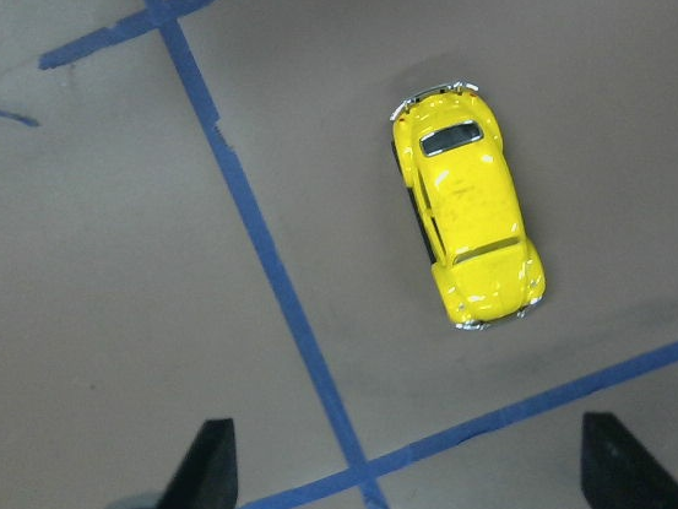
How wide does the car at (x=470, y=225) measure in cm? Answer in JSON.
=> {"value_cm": 4.4}
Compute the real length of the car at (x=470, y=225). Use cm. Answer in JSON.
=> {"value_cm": 11.0}
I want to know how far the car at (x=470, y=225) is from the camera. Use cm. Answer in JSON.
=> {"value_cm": 24.3}
